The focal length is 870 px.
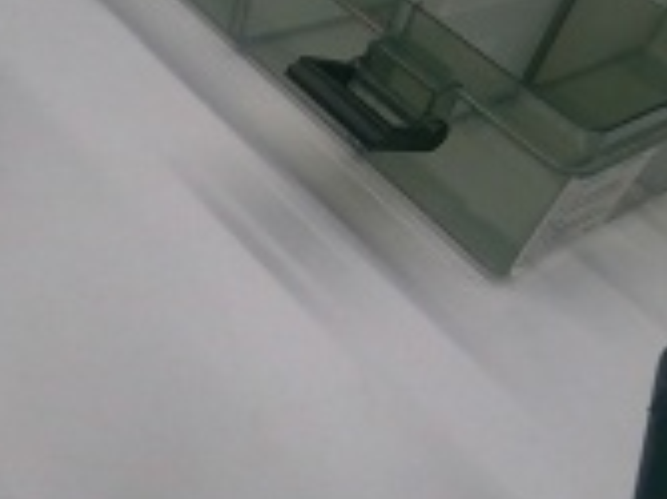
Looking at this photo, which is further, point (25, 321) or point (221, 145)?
point (221, 145)

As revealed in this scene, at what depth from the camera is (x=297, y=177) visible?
0.687 feet

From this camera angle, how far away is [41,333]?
0.512 ft

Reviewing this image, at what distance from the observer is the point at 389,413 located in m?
0.17

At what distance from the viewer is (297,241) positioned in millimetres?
194

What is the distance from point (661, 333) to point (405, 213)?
6.2cm

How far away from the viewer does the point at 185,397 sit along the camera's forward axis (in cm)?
15.6

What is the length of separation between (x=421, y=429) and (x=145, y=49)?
4.94 inches

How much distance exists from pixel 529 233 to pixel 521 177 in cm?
1.2

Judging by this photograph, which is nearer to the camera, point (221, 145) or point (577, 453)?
point (577, 453)

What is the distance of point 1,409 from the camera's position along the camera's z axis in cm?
14.2

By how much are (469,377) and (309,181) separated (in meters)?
0.06

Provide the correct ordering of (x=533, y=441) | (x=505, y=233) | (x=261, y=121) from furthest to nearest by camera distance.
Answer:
1. (x=261, y=121)
2. (x=505, y=233)
3. (x=533, y=441)

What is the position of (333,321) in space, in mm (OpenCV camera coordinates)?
(-1, 15, 180)

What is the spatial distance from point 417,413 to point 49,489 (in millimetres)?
71

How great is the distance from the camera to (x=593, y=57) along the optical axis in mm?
244

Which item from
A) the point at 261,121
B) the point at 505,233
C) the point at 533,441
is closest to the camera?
the point at 533,441

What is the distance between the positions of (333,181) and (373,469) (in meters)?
0.08

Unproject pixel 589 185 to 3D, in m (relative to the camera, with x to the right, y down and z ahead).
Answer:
(0.050, -0.012, 0.187)

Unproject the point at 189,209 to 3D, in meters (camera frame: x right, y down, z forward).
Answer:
(-0.032, -0.009, 0.191)

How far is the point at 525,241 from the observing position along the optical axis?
191 mm

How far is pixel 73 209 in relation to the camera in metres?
0.18

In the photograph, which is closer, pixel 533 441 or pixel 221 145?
pixel 533 441
